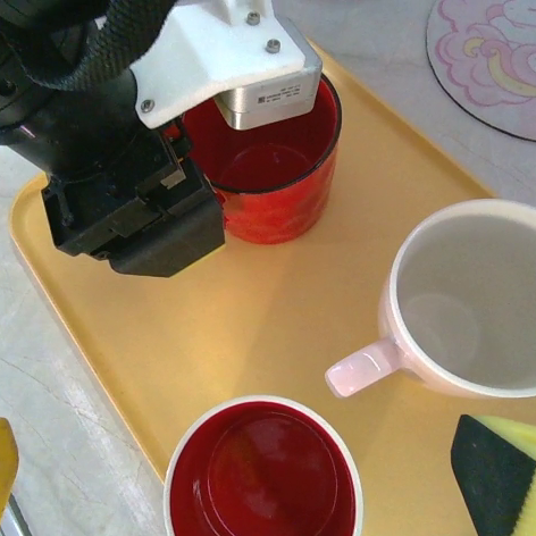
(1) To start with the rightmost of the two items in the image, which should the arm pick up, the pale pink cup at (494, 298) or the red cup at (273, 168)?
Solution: the pale pink cup
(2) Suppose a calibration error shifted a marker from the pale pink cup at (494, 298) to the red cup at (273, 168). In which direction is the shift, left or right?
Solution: left
